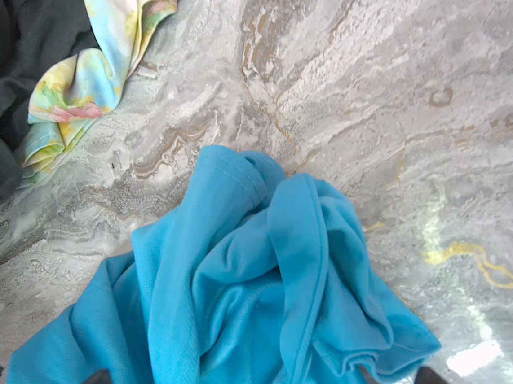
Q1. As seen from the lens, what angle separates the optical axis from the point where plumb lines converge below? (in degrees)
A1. 20 deg

